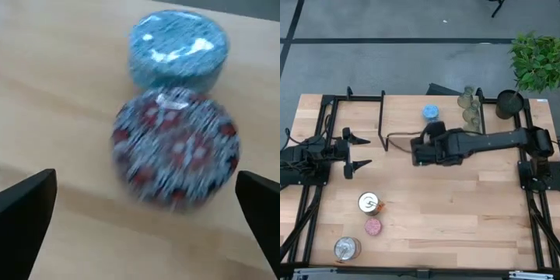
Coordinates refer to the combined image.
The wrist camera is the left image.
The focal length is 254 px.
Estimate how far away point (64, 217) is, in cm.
28.4
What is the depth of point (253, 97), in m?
0.18
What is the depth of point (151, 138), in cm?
12.4
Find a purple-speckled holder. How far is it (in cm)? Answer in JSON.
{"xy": [176, 146], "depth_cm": 12.0}
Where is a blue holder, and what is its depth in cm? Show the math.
Position in the image: (178, 47)
Edge pixels: (130, 47), (227, 52)
Apparent span = √((227 - 130)² + (52 - 47)²) = 97 px
Real span ≈ 5.6 cm
Distance from the camera = focal length · real span / apparent span = 254 · 5.6 / 97 = 14.7 cm
